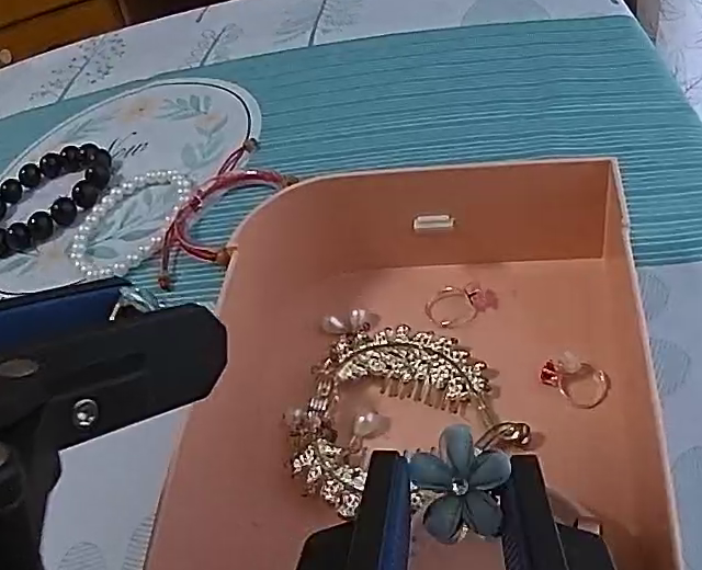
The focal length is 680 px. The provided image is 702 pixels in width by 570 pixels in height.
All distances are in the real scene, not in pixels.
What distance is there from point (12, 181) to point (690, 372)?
38.9cm

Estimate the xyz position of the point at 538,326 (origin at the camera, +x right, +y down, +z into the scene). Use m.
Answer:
(0.067, 0.015, 0.233)

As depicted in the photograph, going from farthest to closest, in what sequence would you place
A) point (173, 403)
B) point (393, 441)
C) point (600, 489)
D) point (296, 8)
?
point (296, 8) > point (393, 441) > point (600, 489) > point (173, 403)

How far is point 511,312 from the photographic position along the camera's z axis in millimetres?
239

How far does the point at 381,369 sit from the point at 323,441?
0.034 m

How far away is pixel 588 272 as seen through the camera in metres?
0.245

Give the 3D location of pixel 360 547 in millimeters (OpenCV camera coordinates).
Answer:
(1, 37, 89)

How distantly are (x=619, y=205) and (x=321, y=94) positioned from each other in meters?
0.228

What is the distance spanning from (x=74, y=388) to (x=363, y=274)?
0.178 m

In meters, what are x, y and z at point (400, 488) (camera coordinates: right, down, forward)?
(0.008, 0.033, 0.105)

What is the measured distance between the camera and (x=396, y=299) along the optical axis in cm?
25.6

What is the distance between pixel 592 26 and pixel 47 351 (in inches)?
15.53

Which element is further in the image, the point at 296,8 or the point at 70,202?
the point at 296,8

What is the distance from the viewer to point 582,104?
0.329 m

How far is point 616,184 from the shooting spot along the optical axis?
207mm

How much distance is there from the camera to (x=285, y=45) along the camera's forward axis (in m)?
0.451

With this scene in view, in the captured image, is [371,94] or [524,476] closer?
[524,476]

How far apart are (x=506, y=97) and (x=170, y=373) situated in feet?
0.921

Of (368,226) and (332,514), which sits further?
(368,226)

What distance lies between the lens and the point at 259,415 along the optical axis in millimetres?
215

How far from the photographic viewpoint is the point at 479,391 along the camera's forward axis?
213 millimetres

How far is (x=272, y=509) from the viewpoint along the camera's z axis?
0.662 feet

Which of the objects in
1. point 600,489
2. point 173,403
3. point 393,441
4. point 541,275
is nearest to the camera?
point 173,403
